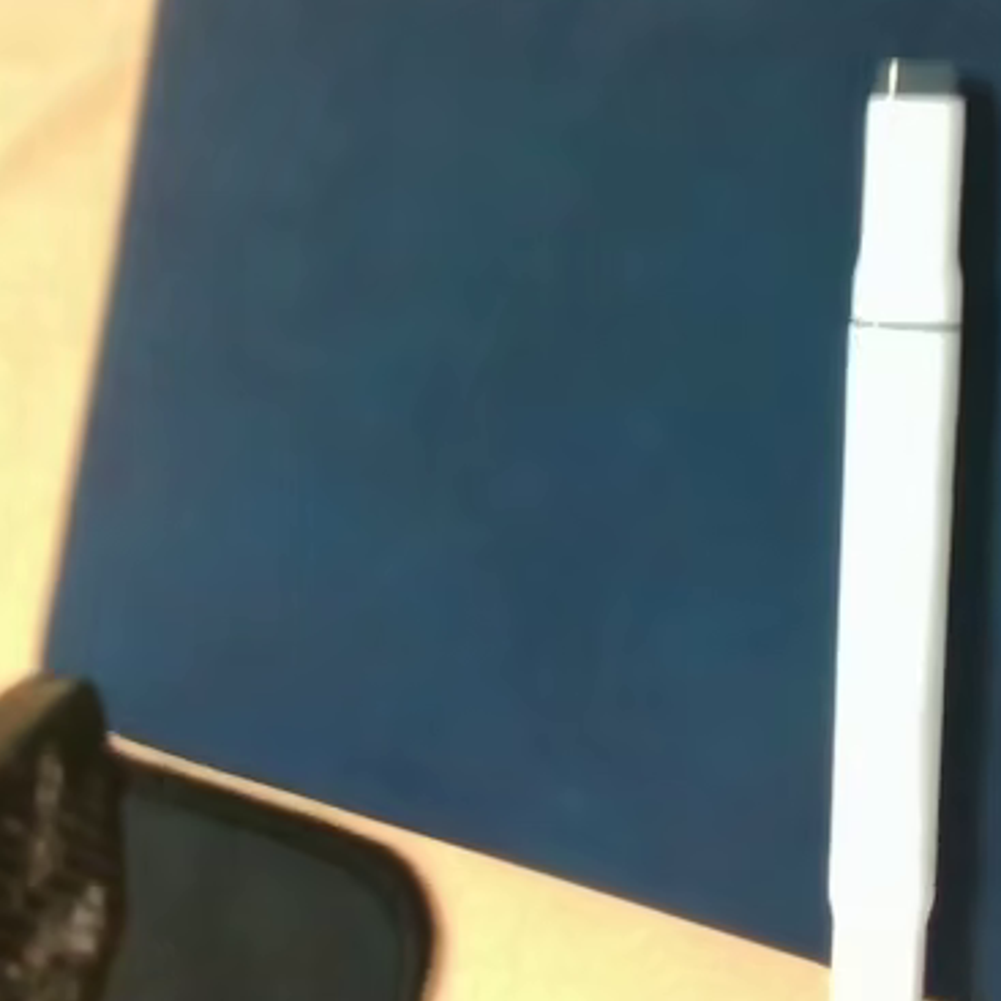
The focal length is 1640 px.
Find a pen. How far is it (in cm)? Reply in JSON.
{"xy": [901, 527], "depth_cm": 23.2}
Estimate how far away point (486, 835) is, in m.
0.268
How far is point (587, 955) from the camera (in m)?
0.280
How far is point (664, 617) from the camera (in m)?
0.255
